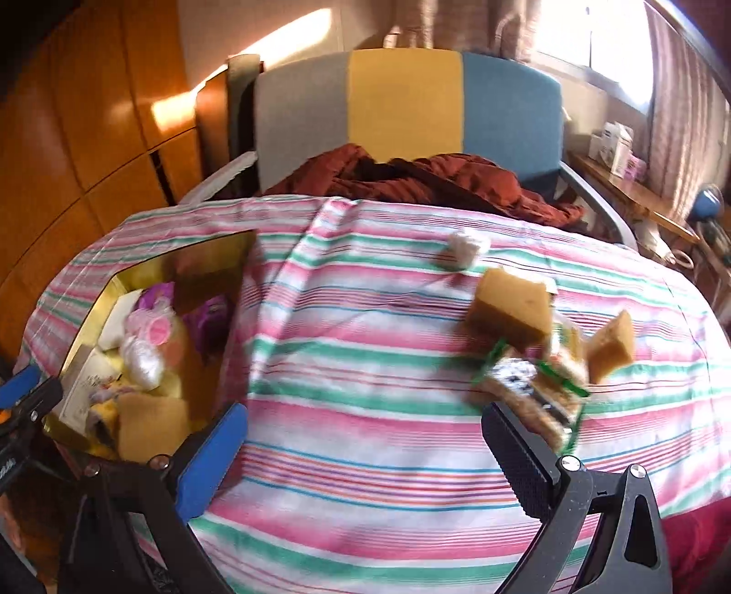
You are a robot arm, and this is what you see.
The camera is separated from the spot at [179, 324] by 11 inches.
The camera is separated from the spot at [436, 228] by 15 inches.
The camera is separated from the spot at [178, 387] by 9 inches.
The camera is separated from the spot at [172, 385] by 9 inches.
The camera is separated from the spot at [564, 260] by 13 inches.
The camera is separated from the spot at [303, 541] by 6 inches.
